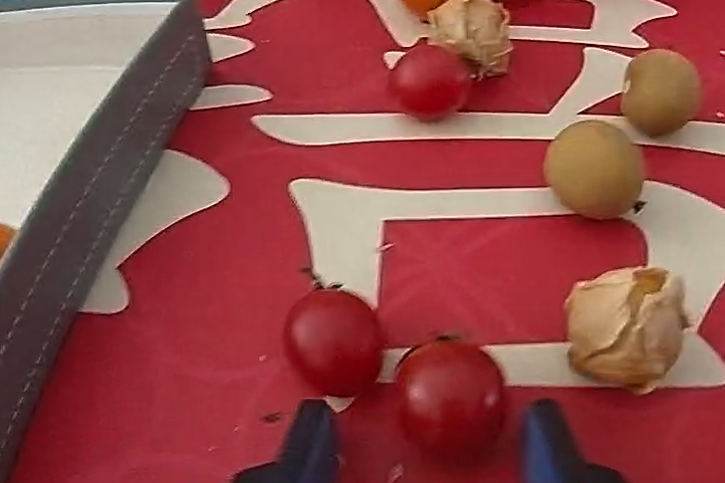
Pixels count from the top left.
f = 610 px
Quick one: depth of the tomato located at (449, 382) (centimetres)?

11.3 cm

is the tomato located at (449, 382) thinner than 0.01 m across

no

